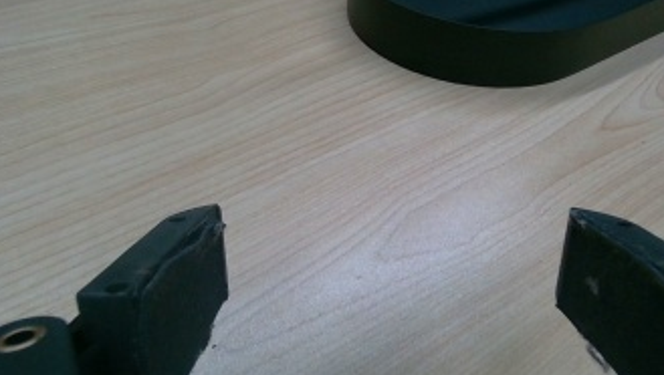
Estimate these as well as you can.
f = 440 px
farther item, the oval black tray at (x=529, y=49) vs pixel (x=206, y=21): Pixel (x=206, y=21)
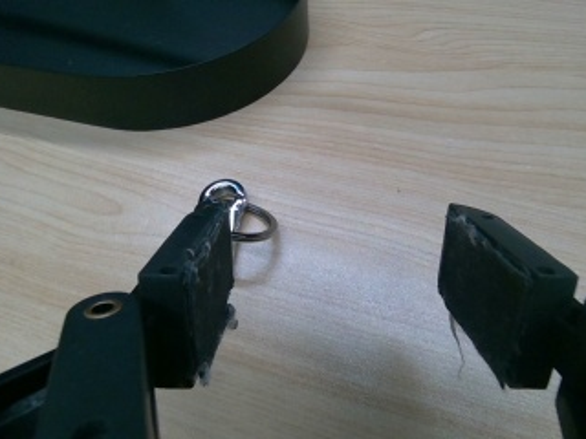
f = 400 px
farther item, pixel (x=90, y=79) vs pixel (x=552, y=227): Pixel (x=90, y=79)
